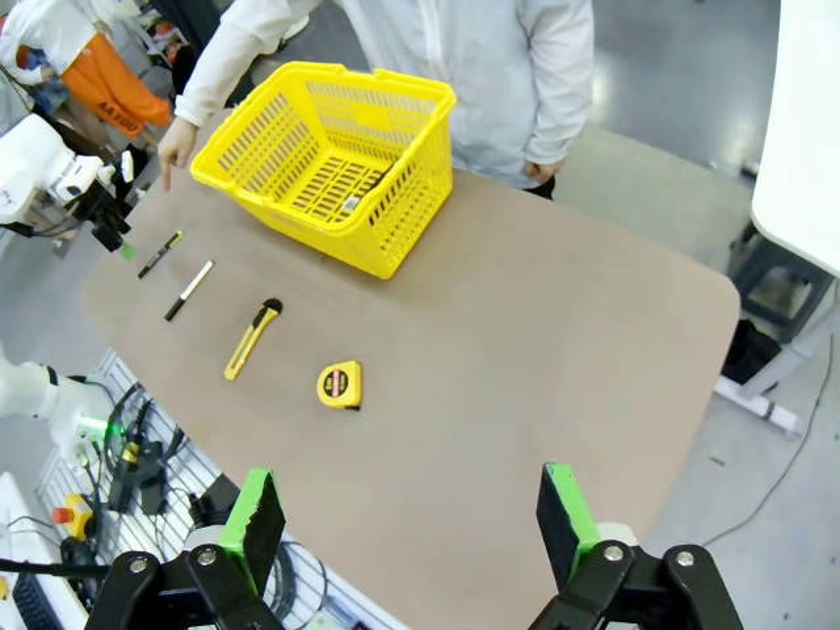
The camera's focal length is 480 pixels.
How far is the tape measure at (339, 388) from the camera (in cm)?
64.7
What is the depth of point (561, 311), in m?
0.606
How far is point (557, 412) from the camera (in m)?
0.556
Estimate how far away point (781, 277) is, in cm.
138.0
